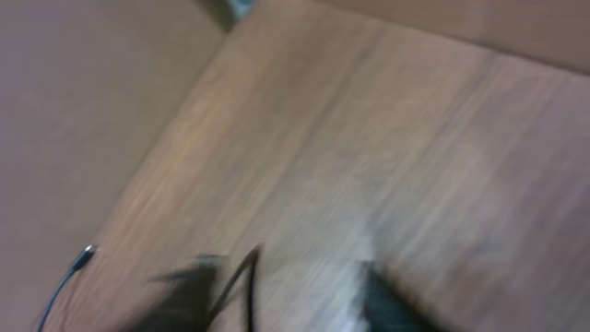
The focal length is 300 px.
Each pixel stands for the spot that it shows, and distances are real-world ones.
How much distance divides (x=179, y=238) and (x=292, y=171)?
13.2 cm

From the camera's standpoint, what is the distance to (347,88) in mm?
246

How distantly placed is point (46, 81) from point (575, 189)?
1.251 ft

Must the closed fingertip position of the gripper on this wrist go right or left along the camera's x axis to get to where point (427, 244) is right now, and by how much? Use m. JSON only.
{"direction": "right", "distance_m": 0.085}

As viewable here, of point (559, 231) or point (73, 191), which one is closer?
point (559, 231)

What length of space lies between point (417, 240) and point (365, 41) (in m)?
0.165

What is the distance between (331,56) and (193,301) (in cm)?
24.0

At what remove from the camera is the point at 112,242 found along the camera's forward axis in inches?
13.07

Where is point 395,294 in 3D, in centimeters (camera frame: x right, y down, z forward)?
(2.4, 3.0, 6.9)

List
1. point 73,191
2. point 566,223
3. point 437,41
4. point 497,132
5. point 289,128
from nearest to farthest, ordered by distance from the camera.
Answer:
point 566,223 → point 497,132 → point 437,41 → point 289,128 → point 73,191

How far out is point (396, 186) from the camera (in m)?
0.206

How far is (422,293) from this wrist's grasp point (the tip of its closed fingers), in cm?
12.5

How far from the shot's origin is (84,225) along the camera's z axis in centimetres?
33.5

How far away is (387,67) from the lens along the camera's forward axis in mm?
234

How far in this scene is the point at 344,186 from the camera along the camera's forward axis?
22.4cm

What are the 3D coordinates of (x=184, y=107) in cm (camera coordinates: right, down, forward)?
(-12.2, -6.5, 33.8)

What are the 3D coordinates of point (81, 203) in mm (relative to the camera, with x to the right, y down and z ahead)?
(-228, 42, 321)

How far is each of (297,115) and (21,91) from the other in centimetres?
22.7

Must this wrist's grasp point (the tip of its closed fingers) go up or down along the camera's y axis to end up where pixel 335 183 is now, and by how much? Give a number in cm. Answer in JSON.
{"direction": "up", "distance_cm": 2.0}

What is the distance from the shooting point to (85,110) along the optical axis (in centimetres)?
28.0

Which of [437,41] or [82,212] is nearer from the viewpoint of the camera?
[437,41]

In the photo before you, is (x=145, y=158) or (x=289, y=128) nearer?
(x=289, y=128)

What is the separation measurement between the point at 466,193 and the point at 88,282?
0.384m

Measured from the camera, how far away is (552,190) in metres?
0.166

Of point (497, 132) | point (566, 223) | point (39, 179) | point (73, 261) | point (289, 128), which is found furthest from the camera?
point (73, 261)

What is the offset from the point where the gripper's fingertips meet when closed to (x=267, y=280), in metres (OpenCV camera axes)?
(-0.019, 0.055, 0.137)

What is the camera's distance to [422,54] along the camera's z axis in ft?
0.734
